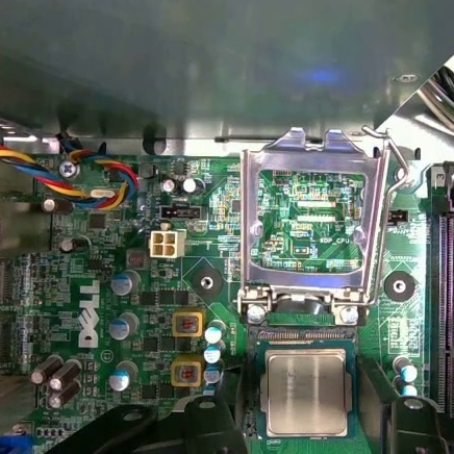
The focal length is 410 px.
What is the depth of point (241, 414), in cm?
12.4
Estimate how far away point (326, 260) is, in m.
0.163
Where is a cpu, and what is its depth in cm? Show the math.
Position in the image: (304, 393)
Opposite edges: (261, 392), (351, 392)
Size in pixels = 351 - 261 = 90 px
True size ≈ 3.4 cm
Distance from the camera = focal length * true size / size in pixels = 410 * 3.4 / 90 = 15.5 cm
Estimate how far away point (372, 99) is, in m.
0.113
